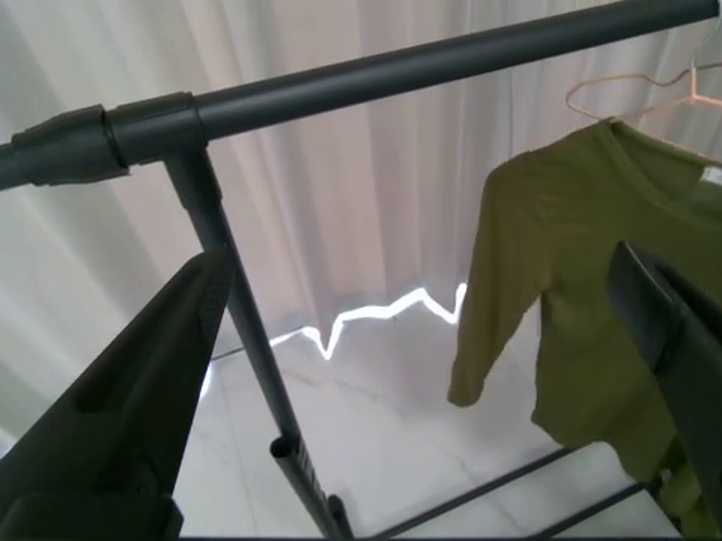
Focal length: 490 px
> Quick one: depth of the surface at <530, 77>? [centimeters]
104.6 centimetres
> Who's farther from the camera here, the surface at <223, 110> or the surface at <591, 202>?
the surface at <591, 202>
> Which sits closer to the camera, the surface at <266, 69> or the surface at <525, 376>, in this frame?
the surface at <266, 69>
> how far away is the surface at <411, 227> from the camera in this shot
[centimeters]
134.1 centimetres
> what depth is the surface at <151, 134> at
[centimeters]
25.2 centimetres
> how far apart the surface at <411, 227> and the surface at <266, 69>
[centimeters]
60.1 centimetres
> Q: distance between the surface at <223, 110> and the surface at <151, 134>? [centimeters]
3.9 centimetres
